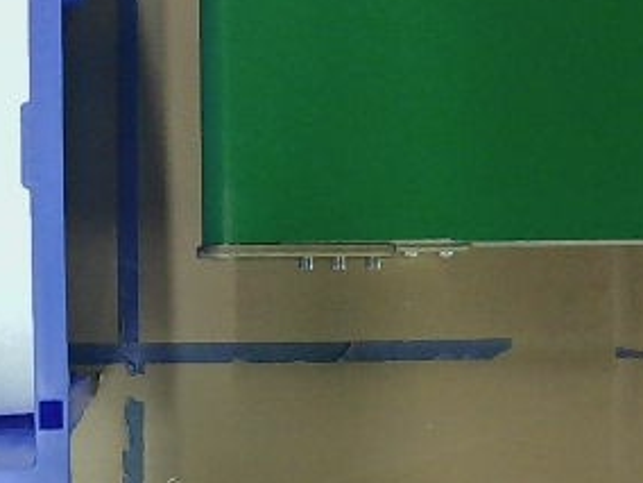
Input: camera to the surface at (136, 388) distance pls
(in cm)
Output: Approx. 49.1 cm
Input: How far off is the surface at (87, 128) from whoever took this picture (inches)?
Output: Approx. 19.6 in
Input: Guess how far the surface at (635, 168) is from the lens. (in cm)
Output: Approx. 46.2 cm
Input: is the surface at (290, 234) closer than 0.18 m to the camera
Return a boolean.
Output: False
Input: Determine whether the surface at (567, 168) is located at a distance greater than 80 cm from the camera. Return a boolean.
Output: False
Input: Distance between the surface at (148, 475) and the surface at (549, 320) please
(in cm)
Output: Approx. 20.7 cm
